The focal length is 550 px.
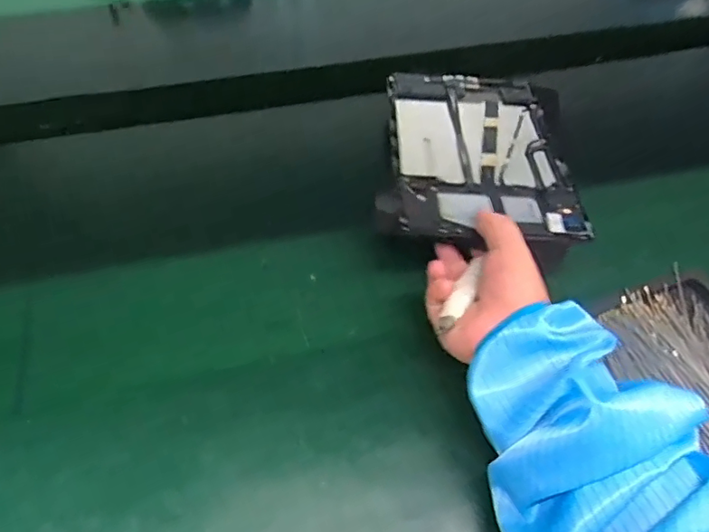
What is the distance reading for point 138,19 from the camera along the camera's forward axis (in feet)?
3.890

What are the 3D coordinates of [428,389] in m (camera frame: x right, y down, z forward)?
(0.053, 0.089, 0.398)

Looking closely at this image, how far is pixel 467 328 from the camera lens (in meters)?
0.375

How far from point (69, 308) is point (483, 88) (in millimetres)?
455

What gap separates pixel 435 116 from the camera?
1.757 ft

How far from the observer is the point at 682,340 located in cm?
41.2

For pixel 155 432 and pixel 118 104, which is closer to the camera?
pixel 155 432

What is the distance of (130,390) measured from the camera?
0.415m

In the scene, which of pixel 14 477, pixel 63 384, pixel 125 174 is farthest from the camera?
pixel 125 174

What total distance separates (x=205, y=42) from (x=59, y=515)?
1.180m

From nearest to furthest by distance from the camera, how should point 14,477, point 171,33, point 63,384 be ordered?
point 14,477 < point 63,384 < point 171,33

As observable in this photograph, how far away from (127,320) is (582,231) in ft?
1.222

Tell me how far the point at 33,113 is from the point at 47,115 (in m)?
0.017

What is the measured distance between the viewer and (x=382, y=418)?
1.300 ft

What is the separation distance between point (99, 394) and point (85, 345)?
1.89 inches

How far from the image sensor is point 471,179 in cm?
47.1

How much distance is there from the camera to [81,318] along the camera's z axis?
1.486 feet

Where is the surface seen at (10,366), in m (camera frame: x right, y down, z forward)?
(-0.264, 0.077, 0.422)

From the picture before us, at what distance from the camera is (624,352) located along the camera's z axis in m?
0.411

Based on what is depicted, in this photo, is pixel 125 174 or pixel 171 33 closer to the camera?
pixel 125 174

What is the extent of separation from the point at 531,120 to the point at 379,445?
1.166ft

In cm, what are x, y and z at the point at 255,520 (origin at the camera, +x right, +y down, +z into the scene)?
(-6.4, 16.5, 35.6)
